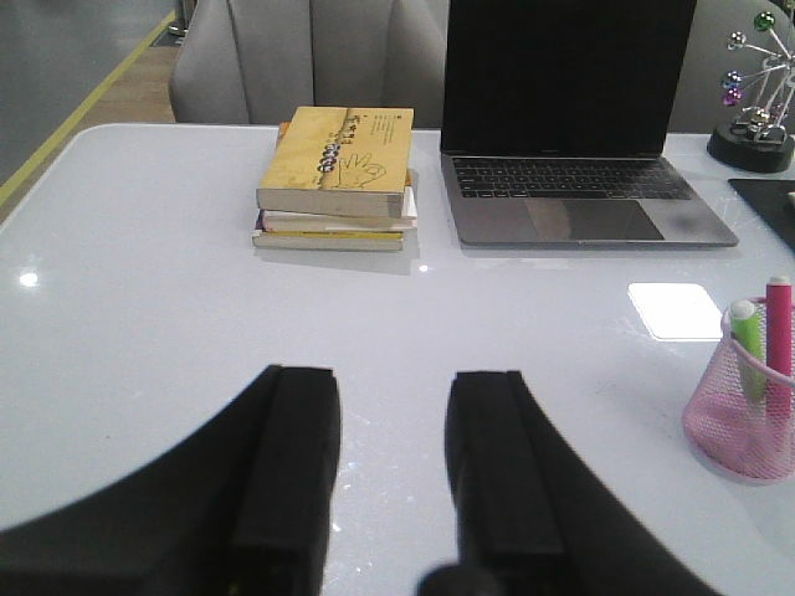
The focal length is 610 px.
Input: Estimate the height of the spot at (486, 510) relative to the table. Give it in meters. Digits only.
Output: 0.291
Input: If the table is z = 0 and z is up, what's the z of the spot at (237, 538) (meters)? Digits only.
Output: 0.289
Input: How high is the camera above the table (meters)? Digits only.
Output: 0.360
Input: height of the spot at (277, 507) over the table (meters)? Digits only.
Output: 0.289
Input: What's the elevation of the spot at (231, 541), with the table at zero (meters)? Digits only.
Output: 0.289
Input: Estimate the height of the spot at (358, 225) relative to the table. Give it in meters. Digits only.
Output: 0.028
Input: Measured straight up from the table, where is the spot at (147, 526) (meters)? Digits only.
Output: 0.298
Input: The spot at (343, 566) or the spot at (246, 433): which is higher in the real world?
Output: spot at (246, 433)
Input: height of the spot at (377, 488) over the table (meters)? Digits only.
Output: 0.000
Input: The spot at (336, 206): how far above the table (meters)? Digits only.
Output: 0.048
